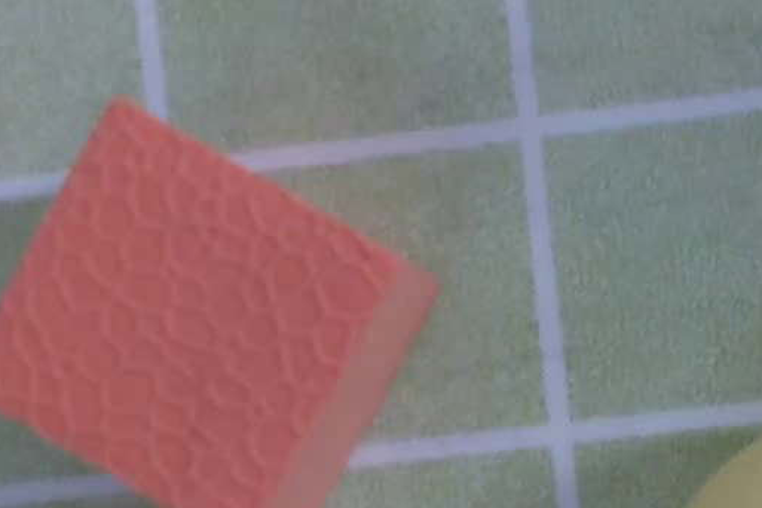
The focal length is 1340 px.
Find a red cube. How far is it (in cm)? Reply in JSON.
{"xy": [187, 317], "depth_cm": 14.0}
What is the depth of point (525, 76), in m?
0.17
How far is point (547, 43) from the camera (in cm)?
17.4
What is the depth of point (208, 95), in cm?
17.6
